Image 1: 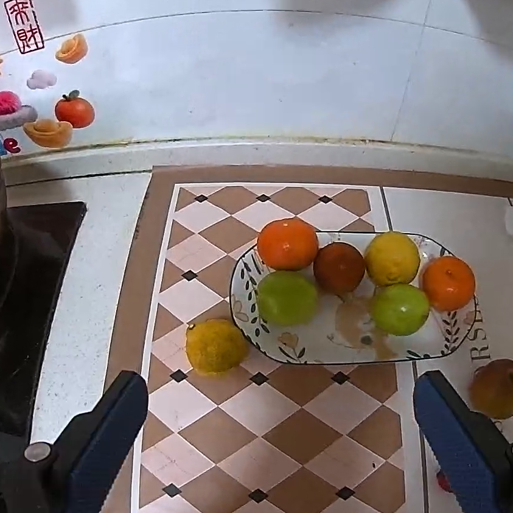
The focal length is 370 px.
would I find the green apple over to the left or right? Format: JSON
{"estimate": "right"}

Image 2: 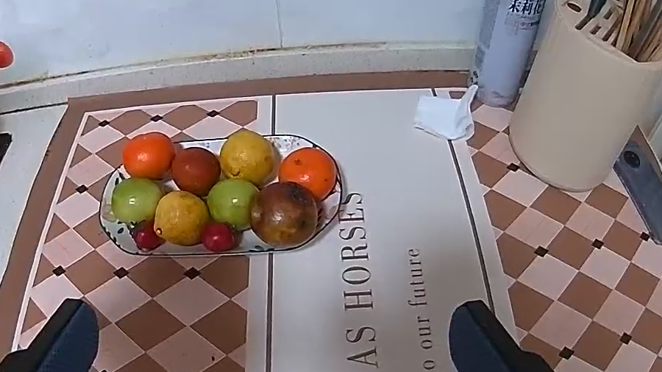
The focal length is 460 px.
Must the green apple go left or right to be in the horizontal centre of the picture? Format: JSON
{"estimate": "right"}

